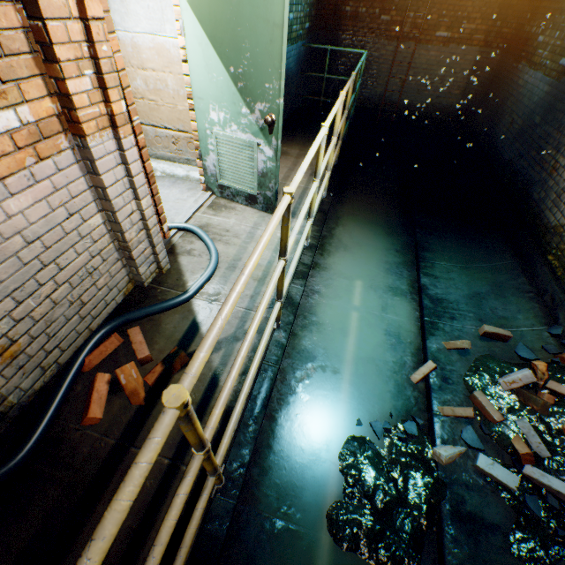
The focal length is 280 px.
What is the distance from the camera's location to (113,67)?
169cm

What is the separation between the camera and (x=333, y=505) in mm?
2420

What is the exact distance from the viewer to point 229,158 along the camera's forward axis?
3398mm

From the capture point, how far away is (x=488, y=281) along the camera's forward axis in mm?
4125

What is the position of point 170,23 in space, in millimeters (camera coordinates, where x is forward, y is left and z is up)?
(3000, 1186, 2752)

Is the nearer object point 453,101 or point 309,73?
point 309,73

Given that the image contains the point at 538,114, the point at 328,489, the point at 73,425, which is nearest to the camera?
the point at 73,425

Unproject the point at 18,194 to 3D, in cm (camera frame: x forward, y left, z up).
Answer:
(153, 144, 48)

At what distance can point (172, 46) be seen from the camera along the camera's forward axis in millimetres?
3141

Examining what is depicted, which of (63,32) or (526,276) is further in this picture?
(526,276)

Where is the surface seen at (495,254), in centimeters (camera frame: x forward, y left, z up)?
(443, -334, 44)

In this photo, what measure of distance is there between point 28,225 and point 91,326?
95cm

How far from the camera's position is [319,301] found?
402 centimetres

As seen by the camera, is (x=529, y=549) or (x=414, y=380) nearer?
(x=529, y=549)

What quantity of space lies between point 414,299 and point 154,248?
3542 millimetres

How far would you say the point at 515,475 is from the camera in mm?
2424

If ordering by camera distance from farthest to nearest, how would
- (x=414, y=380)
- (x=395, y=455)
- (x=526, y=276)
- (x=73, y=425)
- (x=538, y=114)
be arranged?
(x=538, y=114)
(x=526, y=276)
(x=414, y=380)
(x=395, y=455)
(x=73, y=425)

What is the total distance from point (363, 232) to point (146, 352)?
427cm

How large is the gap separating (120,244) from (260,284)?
1.27 m

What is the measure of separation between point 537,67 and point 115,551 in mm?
8676

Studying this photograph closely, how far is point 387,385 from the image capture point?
10.6 ft

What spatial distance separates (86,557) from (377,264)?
461 cm

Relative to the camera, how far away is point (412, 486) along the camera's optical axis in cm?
250
